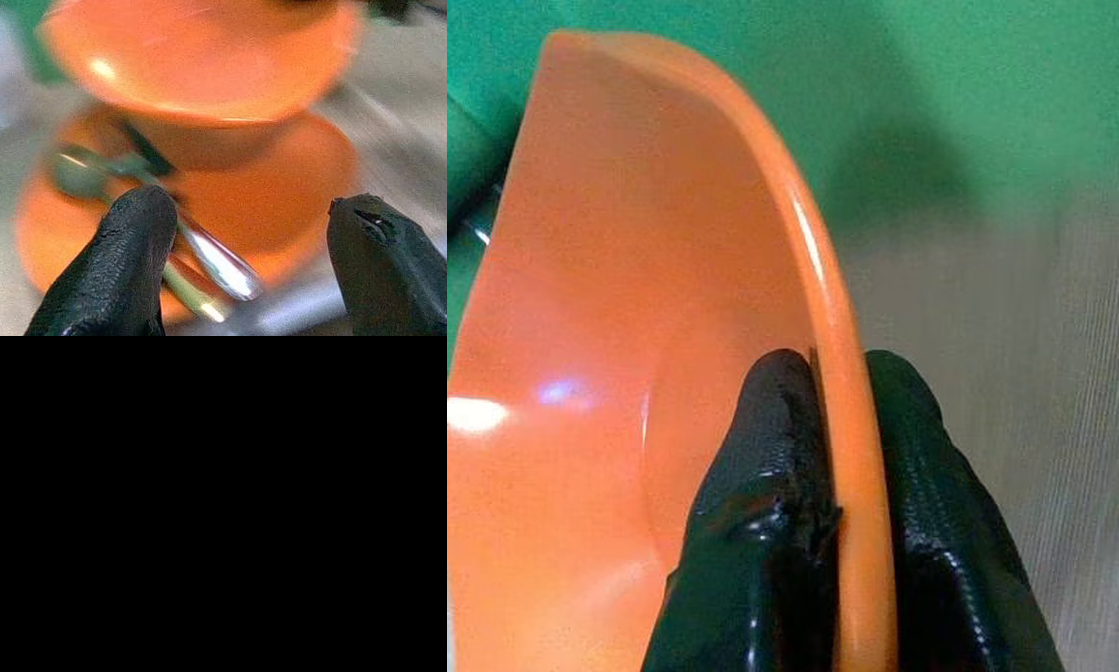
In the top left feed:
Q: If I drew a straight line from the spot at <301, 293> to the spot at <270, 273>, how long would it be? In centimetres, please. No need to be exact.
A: 2 cm
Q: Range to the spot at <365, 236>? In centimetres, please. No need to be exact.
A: 8 cm
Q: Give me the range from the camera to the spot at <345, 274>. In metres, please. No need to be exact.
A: 0.09 m
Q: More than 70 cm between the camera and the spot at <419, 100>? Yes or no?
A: no
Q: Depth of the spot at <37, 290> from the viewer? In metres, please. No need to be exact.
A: 0.23 m
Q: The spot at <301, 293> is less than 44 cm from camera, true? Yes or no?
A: yes
